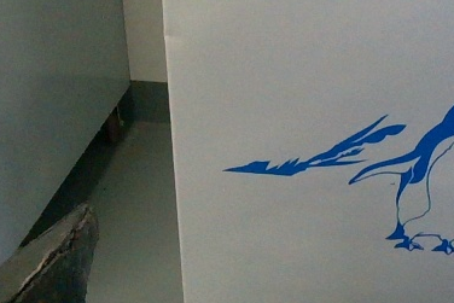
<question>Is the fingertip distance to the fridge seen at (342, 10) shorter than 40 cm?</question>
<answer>yes</answer>
